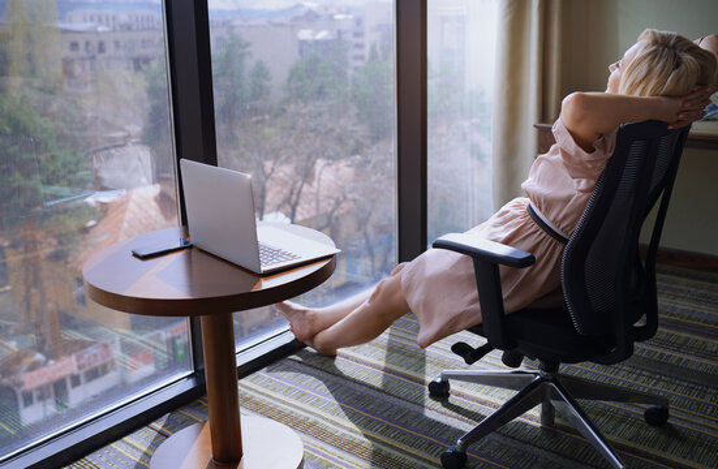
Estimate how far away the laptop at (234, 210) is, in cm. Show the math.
Edge pixels: (182, 184), (339, 252)
Real size ≈ 39.7 cm
Size in the image = √((339 − 182)² + (252 − 184)²) = 171 px
Focal length ≈ 750 px
Depth = focal length × real size / size in the image = 750 × 39.7 / 171 = 174.1 cm
